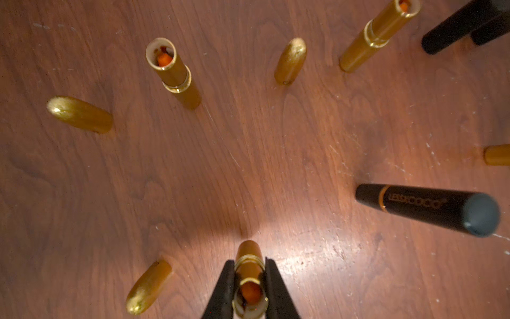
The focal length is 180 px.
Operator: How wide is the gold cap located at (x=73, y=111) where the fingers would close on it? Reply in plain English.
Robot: In reality, the gold cap located at (x=73, y=111) is 1.8 centimeters wide.
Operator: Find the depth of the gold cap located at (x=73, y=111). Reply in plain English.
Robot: In camera coordinates, the gold cap located at (x=73, y=111) has a depth of 12.1 centimeters.
